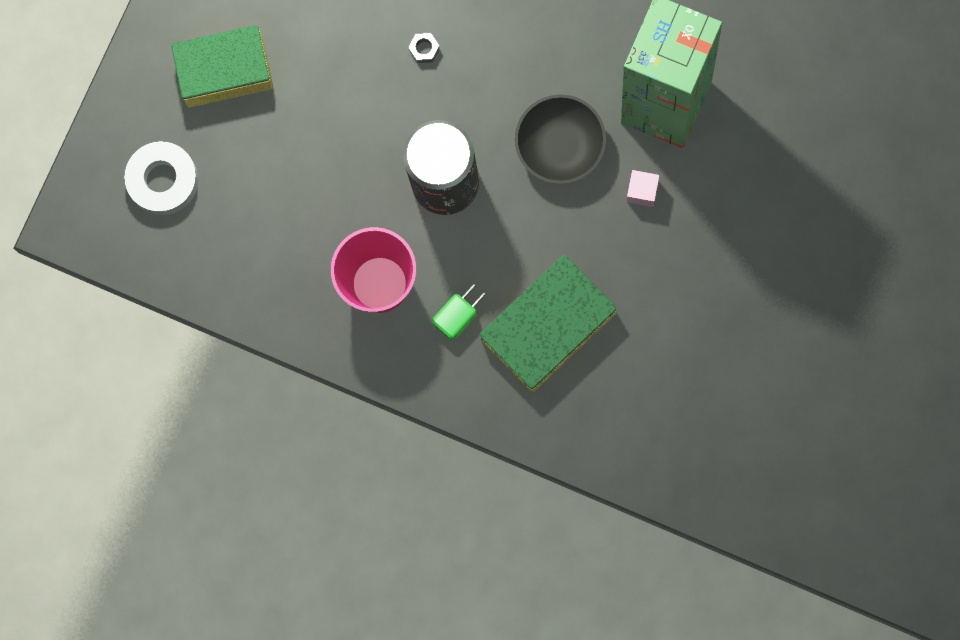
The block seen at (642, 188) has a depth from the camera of 2.50 m.
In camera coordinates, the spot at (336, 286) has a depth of 2.45 m.
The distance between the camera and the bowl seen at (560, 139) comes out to 2.54 m.
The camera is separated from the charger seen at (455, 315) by 2.50 m.
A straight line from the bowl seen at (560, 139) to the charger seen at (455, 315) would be 0.20 m long.
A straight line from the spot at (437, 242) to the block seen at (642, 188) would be 0.21 m long.
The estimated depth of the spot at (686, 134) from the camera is 2.49 m.
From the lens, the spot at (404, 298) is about 2.47 m away.
